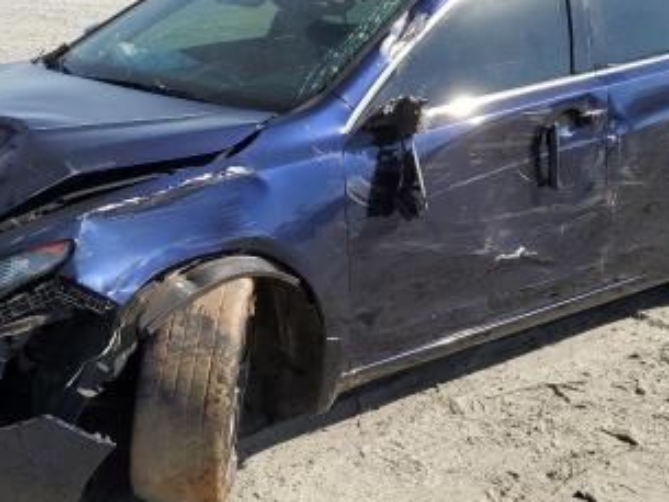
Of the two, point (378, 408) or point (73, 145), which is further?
point (378, 408)

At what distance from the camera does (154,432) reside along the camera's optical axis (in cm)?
325

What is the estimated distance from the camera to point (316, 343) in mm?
3710

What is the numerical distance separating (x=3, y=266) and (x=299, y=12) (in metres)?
1.76

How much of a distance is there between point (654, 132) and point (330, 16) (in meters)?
1.42

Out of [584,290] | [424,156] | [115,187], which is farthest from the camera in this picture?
[584,290]

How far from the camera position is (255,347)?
12.3ft

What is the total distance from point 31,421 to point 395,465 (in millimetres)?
1384

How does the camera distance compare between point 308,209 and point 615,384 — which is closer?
point 308,209

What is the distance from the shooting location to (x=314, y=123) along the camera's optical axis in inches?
145

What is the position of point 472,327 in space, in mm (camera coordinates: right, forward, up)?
(491, 4218, -274)

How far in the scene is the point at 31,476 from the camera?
3006 millimetres

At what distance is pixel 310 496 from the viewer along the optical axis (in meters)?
3.70

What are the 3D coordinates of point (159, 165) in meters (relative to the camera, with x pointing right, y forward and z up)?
(-0.52, 3.40, 0.25)

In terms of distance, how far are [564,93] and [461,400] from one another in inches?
47.4

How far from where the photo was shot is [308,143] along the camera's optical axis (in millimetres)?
3641

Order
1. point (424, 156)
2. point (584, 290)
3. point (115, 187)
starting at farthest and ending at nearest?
1. point (584, 290)
2. point (424, 156)
3. point (115, 187)

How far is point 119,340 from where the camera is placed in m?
3.14

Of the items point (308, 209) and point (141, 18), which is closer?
point (308, 209)

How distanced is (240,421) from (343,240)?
25.9 inches

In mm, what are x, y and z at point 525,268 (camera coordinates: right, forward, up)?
(692, 4315, -63)

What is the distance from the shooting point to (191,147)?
11.4 feet

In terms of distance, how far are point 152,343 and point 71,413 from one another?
0.97 ft
